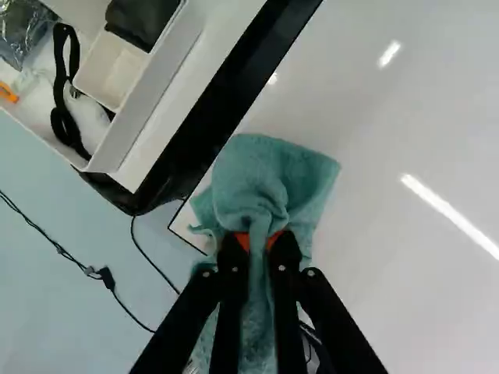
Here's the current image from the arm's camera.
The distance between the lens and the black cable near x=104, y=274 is 40.3 in.
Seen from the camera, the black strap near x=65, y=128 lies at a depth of 10.1 in.
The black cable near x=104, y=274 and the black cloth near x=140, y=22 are 49.6 in apart.
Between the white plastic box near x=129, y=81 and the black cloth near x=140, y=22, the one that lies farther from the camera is the white plastic box.
